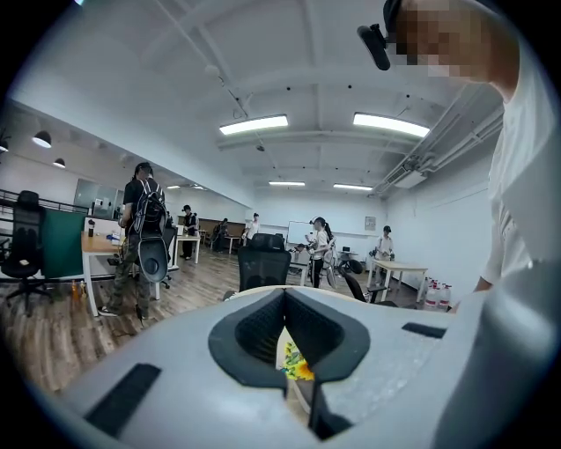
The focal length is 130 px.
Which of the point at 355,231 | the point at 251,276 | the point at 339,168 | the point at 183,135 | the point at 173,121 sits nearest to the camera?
the point at 251,276

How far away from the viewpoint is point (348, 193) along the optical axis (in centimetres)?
521.1

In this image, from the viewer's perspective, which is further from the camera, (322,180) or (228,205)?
(228,205)

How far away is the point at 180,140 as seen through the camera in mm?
2362

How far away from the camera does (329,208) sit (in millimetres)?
5344

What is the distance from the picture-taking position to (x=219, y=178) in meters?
3.941

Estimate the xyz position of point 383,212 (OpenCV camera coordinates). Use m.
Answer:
(4.378, -0.496, 4.820)

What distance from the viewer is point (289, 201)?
5748 millimetres

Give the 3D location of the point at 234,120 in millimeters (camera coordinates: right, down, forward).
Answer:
(-1111, -2519, 2629)

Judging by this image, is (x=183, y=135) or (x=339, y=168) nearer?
(x=183, y=135)

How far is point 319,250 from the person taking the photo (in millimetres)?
2370

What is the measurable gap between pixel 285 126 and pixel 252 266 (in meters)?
3.193

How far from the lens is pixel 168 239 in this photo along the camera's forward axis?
203.4 centimetres

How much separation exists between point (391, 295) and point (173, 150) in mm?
6202

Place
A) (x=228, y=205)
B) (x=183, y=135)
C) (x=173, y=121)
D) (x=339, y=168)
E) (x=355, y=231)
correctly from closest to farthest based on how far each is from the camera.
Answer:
(x=173, y=121) < (x=183, y=135) < (x=339, y=168) < (x=355, y=231) < (x=228, y=205)

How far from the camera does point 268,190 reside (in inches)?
235.30

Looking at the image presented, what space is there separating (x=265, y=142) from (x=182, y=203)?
21.855 feet

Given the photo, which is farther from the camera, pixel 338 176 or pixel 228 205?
pixel 228 205

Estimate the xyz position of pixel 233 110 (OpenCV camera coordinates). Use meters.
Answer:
(-1.042, -2.532, 2.323)

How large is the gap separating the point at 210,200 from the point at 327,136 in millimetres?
5969

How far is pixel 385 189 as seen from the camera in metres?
4.013

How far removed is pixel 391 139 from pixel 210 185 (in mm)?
4902

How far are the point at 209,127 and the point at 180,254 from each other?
409.8 centimetres
